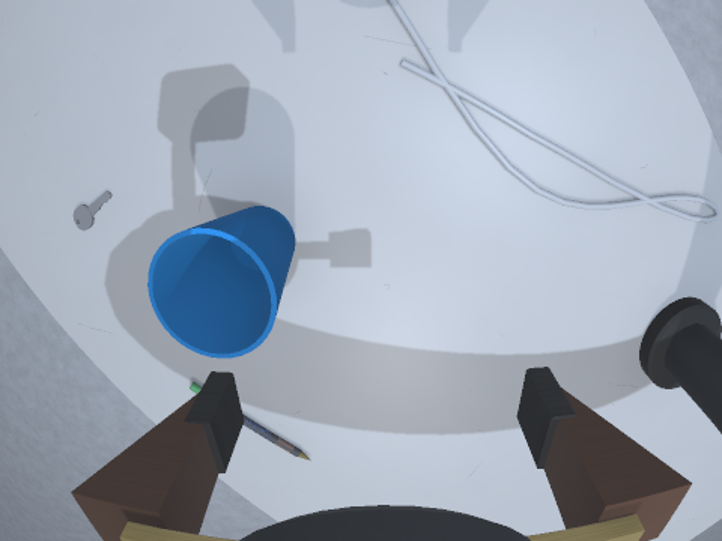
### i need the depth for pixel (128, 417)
1.554 metres

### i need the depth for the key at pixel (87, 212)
0.310 metres

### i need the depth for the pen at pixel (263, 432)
0.371 metres

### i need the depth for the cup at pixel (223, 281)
0.287 metres

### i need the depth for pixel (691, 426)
0.362 metres

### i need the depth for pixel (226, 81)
0.274 metres

